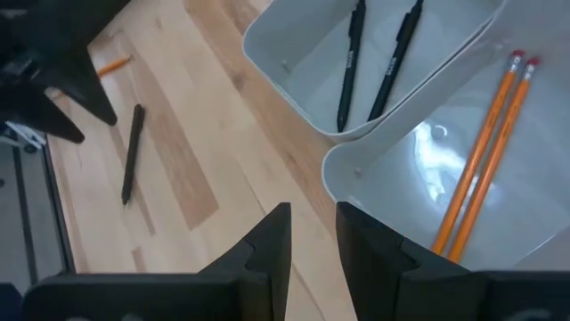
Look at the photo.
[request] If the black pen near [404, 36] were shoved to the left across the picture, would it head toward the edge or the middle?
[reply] the middle
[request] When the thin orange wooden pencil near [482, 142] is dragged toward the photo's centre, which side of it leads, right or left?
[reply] left
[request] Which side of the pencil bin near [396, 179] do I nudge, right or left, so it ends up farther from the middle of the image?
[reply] left
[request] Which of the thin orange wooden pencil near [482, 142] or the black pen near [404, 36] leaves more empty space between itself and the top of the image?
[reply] the thin orange wooden pencil
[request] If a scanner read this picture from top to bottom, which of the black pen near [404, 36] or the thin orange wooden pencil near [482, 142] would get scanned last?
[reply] the thin orange wooden pencil
